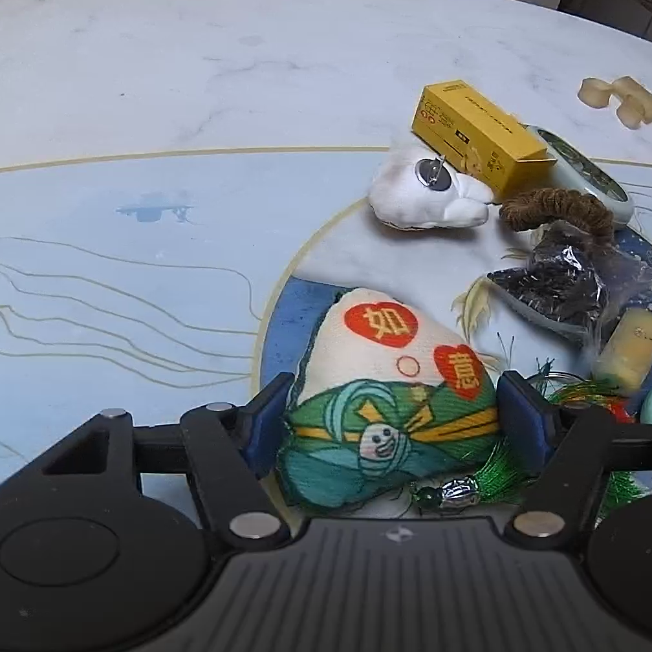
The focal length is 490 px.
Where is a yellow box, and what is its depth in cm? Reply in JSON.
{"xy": [480, 140], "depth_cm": 24.6}
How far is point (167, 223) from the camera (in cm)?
20.5
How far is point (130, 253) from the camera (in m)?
0.191
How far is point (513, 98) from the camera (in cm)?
33.9
